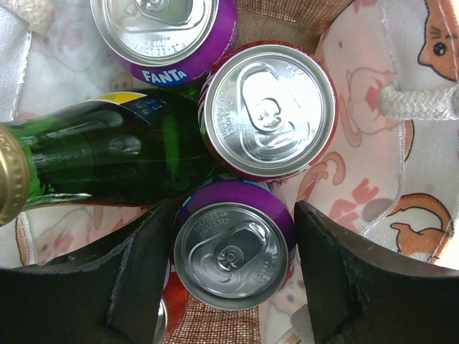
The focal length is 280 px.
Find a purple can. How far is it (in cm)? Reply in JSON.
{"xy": [168, 42], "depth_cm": 11.4}
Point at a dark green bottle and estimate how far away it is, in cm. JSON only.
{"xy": [120, 148], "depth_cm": 11.1}
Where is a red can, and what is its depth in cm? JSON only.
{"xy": [268, 115], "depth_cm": 11.7}
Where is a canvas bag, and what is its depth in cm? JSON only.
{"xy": [363, 177], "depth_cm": 13.1}
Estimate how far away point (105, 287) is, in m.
0.070
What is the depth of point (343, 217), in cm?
13.4
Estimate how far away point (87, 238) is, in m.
0.165
